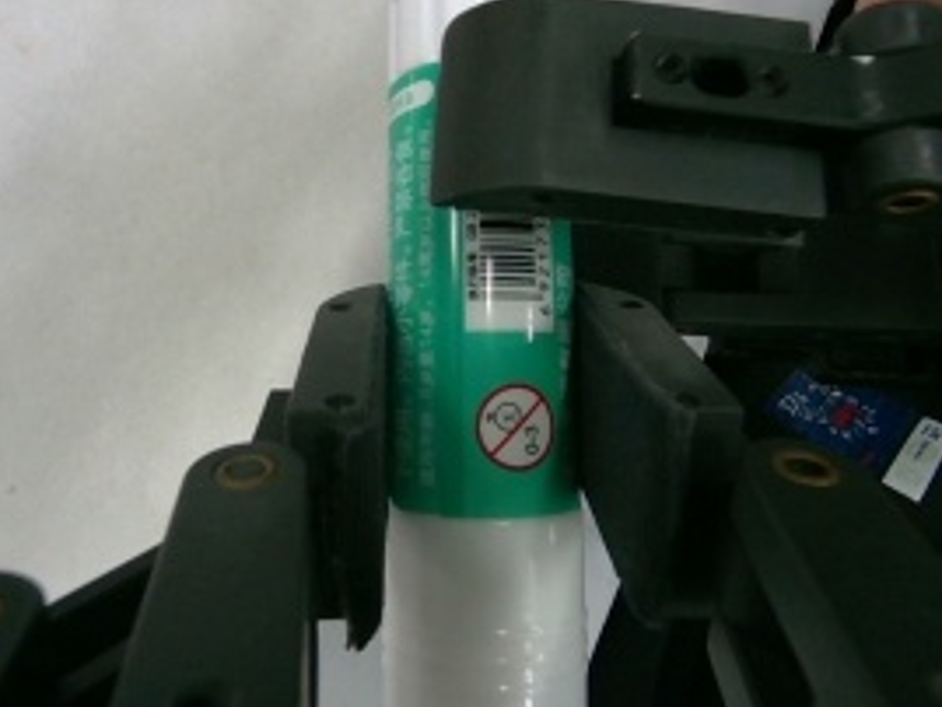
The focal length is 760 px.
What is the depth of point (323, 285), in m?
0.18
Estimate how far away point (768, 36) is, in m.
0.07
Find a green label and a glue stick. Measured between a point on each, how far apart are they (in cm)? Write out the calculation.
Green label: at (481, 264), depth ≈ 8.6 cm
Glue stick: at (485, 617), depth ≈ 7.5 cm
Gap in the image plane ≈ 3.5 cm
Depth gap = 8.6 − 7.5 = 1.1 cm
Total distance = √(gap in the image plane² + depth gap²) = √(3.5² + 1.1²) = 3.7 cm
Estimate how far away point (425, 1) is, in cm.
9.4
